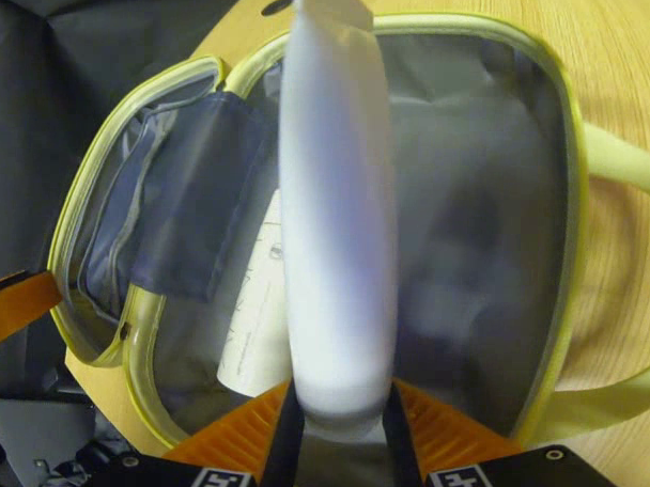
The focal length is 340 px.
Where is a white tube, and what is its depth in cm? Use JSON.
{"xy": [338, 216], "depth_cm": 8.7}
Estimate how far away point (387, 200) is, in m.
0.093
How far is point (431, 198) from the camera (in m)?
0.208
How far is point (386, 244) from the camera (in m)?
0.093
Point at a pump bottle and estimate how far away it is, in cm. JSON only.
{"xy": [256, 310], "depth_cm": 17.8}
